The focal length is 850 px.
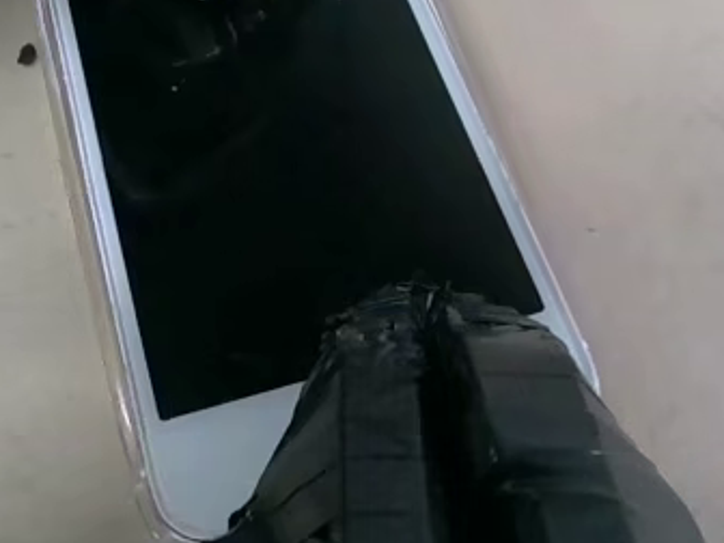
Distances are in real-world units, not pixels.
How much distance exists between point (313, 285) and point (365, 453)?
0.182ft

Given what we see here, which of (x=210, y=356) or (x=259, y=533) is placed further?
(x=210, y=356)

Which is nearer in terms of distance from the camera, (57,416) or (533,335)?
(533,335)

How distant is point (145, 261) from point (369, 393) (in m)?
0.06

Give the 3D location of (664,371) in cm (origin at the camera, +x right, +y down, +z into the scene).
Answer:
(4.1, 1.4, 11.8)

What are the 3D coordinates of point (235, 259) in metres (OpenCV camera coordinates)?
(-0.018, -0.002, 0.119)

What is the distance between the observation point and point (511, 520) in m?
0.06

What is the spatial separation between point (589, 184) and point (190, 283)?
60mm

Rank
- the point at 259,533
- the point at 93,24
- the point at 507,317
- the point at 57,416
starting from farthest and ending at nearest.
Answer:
1. the point at 93,24
2. the point at 57,416
3. the point at 507,317
4. the point at 259,533

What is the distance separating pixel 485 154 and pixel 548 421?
0.219 ft

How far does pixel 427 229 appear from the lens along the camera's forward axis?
0.404 feet

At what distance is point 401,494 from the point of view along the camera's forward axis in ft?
0.20

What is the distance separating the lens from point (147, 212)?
12.2 centimetres

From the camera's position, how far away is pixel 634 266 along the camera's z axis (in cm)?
12.4

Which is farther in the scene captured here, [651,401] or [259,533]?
[651,401]

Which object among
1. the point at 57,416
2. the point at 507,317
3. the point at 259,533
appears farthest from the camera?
the point at 57,416

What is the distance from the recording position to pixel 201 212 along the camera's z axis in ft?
0.40

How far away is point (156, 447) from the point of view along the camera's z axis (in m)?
0.11

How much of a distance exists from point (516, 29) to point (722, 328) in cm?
5.6

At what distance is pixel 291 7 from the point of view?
0.442 ft

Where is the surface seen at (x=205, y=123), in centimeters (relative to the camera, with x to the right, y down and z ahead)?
(-2.3, -2.2, 12.6)

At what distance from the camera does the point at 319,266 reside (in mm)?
120
